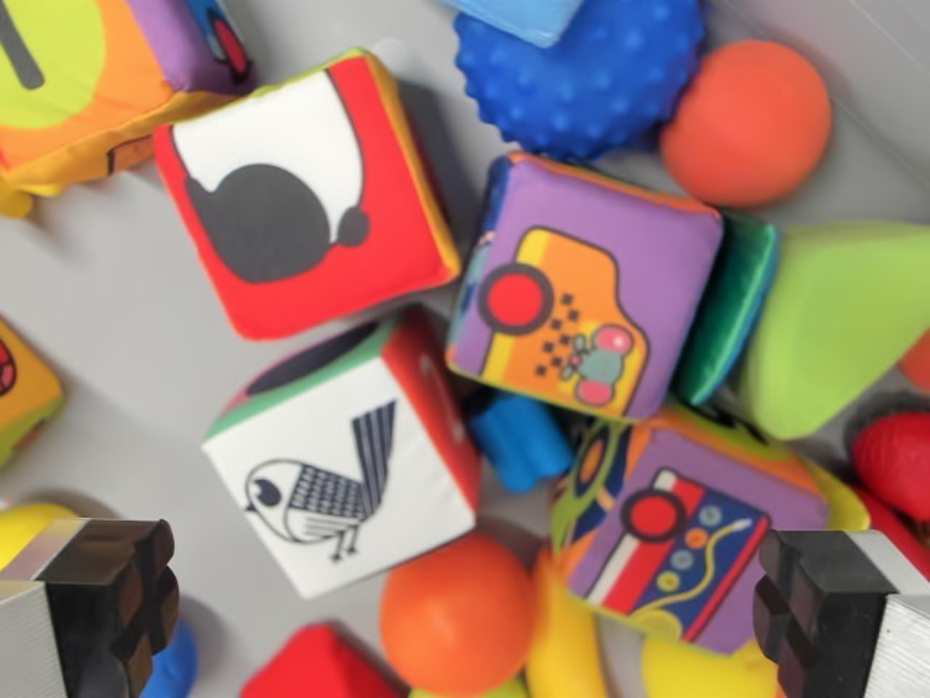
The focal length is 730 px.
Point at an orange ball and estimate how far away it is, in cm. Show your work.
Position in the image: (747, 137)
Opposite edges: (688, 91), (816, 165)
Span in pixels = sqrt((816 - 688)^2 + (165 - 91)^2) = 148 px
Physical span ≈ 5.4 cm
Depth = focal length * physical span / span in pixels = 730 * 5.4 / 148 = 26.6 cm
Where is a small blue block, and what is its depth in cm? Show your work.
Position in the image: (518, 435)
Opposite edges: (495, 396), (544, 478)
Span in pixels = sqrt((544 - 495)^2 + (478 - 396)^2) = 96 px
Physical span ≈ 4.2 cm
Depth = focal length * physical span / span in pixels = 730 * 4.2 / 96 = 31.9 cm
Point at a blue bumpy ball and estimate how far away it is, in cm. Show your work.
Position in the image: (589, 95)
Opposite edges: (466, 84), (693, 75)
Span in pixels = sqrt((693 - 466)^2 + (84 - 75)^2) = 227 px
Physical span ≈ 7.7 cm
Depth = focal length * physical span / span in pixels = 730 * 7.7 / 227 = 24.8 cm
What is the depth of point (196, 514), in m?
0.369
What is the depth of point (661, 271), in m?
0.246
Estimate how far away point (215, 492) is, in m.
0.365
